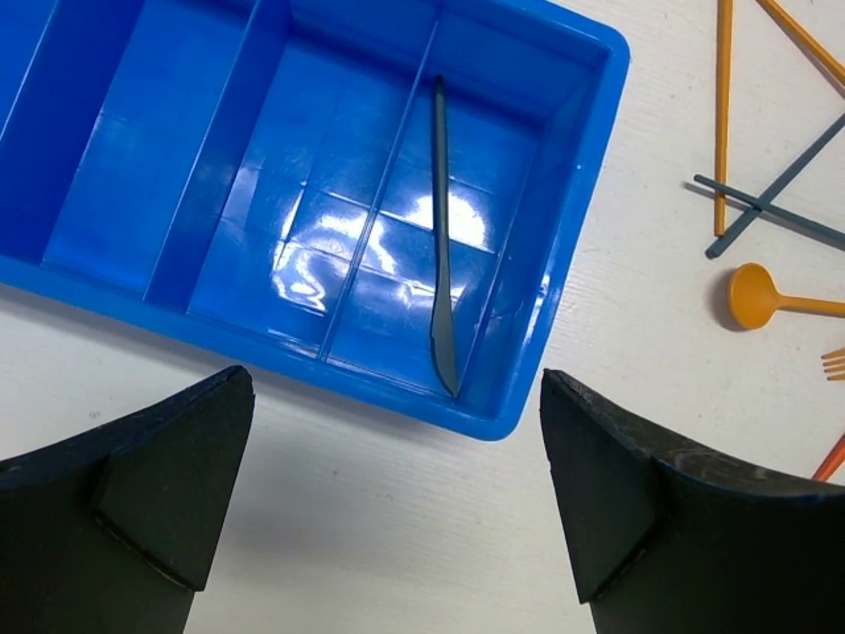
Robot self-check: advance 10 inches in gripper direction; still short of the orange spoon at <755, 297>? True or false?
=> false
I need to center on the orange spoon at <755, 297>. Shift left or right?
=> Right.
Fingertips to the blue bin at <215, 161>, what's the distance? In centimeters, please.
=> Approximately 17.4 centimeters.
